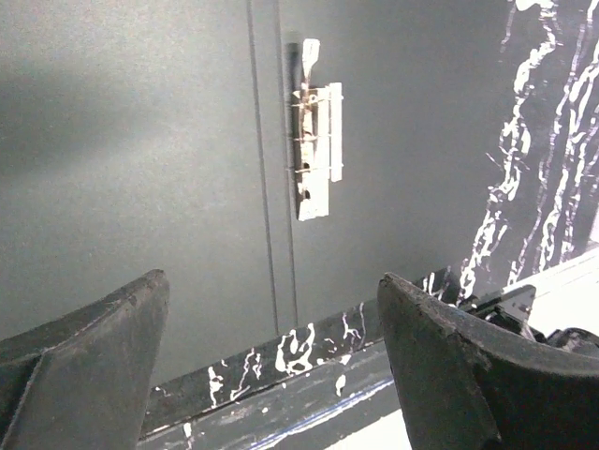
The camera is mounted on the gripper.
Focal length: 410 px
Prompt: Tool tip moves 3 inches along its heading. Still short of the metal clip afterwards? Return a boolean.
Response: True

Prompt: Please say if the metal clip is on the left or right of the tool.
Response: Looks like right.

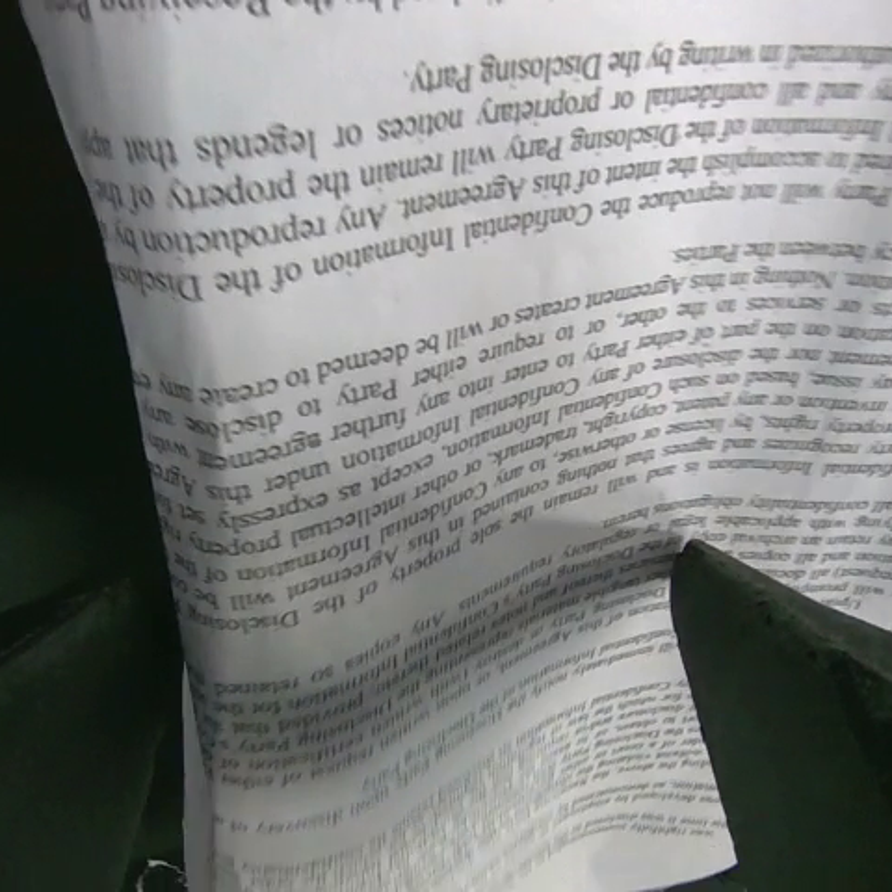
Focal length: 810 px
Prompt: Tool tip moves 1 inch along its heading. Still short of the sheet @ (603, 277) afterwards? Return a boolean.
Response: True

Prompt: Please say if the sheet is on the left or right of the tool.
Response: Looks like right.

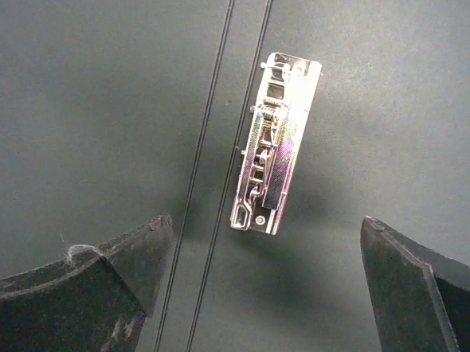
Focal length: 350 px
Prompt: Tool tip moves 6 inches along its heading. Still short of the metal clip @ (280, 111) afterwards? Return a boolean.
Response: False

